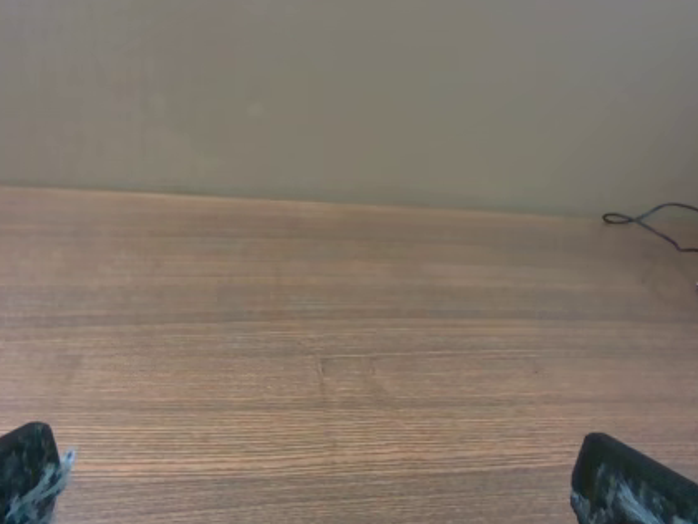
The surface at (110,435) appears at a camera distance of 30 centimeters.
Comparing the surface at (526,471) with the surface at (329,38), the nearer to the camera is the surface at (526,471).
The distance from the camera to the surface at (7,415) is 30 centimeters.
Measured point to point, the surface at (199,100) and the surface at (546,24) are 38 centimeters apart.
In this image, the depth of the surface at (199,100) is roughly 56 centimeters.
